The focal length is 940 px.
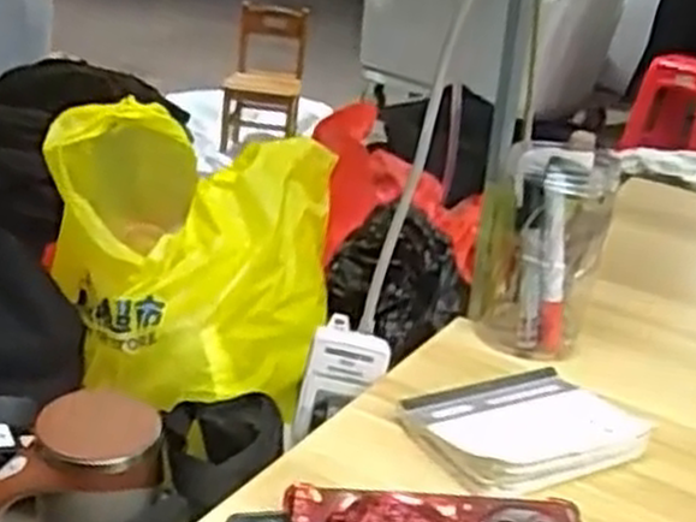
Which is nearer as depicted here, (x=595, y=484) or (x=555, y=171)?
(x=595, y=484)

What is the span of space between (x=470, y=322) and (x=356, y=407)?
16.2cm

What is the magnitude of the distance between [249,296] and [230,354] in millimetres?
51

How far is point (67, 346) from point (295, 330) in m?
0.206

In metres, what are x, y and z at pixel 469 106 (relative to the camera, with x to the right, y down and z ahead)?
(0.160, -0.205, 1.283)

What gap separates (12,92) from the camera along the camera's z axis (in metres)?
2.267

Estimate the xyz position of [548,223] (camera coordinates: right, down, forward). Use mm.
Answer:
(145, -27, 700)

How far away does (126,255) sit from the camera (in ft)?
2.589

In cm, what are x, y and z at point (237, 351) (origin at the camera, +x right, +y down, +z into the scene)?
(-9.0, 7.4, 76.4)

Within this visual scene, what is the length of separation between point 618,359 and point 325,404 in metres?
0.247

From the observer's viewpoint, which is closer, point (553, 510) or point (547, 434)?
point (553, 510)

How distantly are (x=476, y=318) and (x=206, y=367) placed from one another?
0.730 feet

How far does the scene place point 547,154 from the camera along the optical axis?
2.335 feet

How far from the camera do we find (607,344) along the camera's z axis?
31.10 inches

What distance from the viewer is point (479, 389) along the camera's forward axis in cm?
65.9

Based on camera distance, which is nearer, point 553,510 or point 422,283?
point 553,510

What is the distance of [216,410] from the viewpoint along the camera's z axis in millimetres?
732

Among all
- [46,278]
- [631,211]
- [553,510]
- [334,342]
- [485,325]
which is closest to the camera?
[553,510]

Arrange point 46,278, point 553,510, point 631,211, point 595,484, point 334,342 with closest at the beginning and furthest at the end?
point 553,510
point 595,484
point 334,342
point 46,278
point 631,211

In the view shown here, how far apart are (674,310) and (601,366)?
140 millimetres

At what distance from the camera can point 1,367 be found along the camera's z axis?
77.1 cm

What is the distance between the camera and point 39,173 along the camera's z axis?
1.903 meters

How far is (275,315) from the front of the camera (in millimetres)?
800
